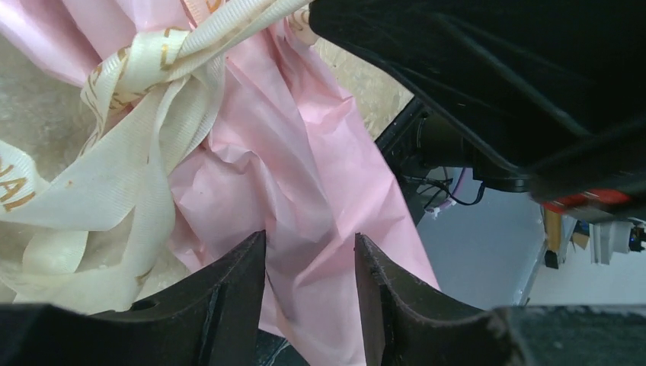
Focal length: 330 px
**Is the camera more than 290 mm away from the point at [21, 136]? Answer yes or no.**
No.

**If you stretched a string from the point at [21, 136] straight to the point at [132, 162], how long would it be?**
Roughly 110 mm.

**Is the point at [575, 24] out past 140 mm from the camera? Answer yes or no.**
No.

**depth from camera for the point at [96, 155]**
Roughly 101 mm.

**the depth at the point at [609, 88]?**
Roughly 75 mm.

